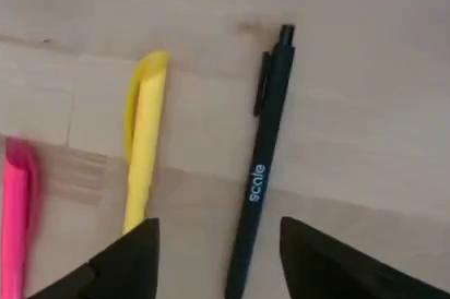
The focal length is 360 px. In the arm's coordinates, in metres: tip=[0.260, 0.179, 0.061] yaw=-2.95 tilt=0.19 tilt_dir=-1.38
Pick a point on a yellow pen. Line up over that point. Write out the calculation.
Yellow pen: pixel (142, 136)
Going straight down, the gripper lands at: (207, 186)
Gap right in the image ≈ -0.030 m
Gap up in the image ≈ 0.024 m
Image right, in the arm's axes = (cos(yaw), sin(yaw)) = (cos(-2.95), sin(-2.95)) = (-0.982, -0.190)
Image up, in the arm's axes = (-sin(yaw), cos(yaw)) = (0.190, -0.982)
Move = gap right × image right + gap up × image up = -0.030 × (-0.982, -0.190) + 0.024 × (0.190, -0.982) = (0.034, -0.018) m
New position = tip + move = (0.260, 0.179) + (0.034, -0.018) = (0.294, 0.161) m
Distance to move = √(0.034² + (-0.018)²) = 0.038 m
Lined up to begin with (within 0.02 m)? 0.038 ≥ 0.02, so no
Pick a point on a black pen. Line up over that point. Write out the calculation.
Black pen: pixel (255, 180)
Going straight down, the gripper lands at: (207, 186)
Gap right in the image ≈ 0.022 m
Gap up in the image ≈ 0.004 m
Image right, in the arm's axes = (cos(yaw), sin(yaw)) = (cos(-2.95), sin(-2.95)) = (-0.982, -0.190)
Image up, in the arm's axes = (-sin(yaw), cos(yaw)) = (0.190, -0.982)
Move = gap right × image right + gap up × image up = 0.022 × (-0.982, -0.190) + 0.004 × (0.190, -0.982) = (-0.021, -0.008) m
New position = tip + move = (0.260, 0.179) + (-0.021, -0.008) = (0.239, 0.171) m
Distance to move = √((-0.021)² + (-0.008)²) = 0.022 m
Lined up to begin with (within 0.02 m)? 0.022 ≥ 0.02, so no
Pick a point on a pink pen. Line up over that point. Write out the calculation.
Pink pen: pixel (18, 213)
Going straight down, the gripper lands at: (207, 186)
Gap right in the image ≈ -0.090 m
Gap up in the image ≈ -0.012 m
Image right, in the arm's axes = (cos(yaw), sin(yaw)) = (cos(-2.95), sin(-2.95)) = (-0.982, -0.190)
Image up, in the arm's axes = (-sin(yaw), cos(yaw)) = (0.190, -0.982)
Move = gap right × image right + gap up × image up = -0.090 × (-0.982, -0.190) + (-0.012) × (0.190, -0.982) = (0.086, 0.029) m
New position = tip + move = (0.260, 0.179) + (0.086, 0.029) = (0.346, 0.208) m
Distance to move = √(0.086² + 0.029²) = 0.091 m
Lined up to begin with (within 0.02 m)? 0.091 ≥ 0.02, so no
